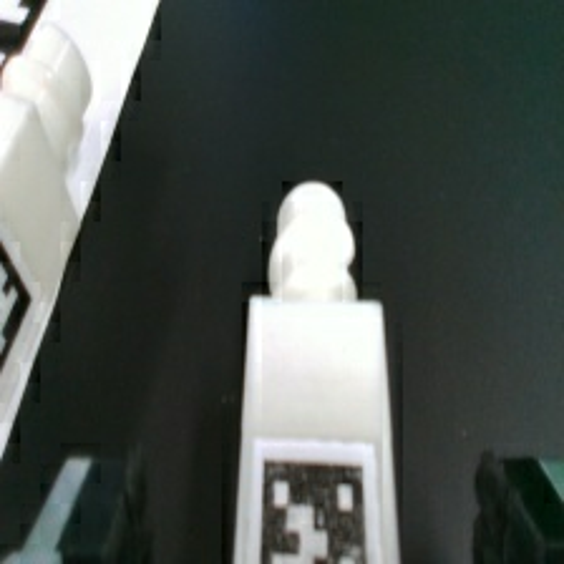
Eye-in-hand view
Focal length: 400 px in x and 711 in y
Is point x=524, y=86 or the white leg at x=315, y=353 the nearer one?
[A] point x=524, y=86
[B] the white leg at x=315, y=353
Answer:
[B] the white leg at x=315, y=353
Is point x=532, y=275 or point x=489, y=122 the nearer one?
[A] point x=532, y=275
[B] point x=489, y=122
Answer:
[A] point x=532, y=275
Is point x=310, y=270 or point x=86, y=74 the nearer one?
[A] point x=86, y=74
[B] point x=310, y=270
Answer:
[B] point x=310, y=270
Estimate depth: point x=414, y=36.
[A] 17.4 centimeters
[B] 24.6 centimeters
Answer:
[A] 17.4 centimeters
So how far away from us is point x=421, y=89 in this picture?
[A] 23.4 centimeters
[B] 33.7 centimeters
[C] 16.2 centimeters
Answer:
[C] 16.2 centimeters
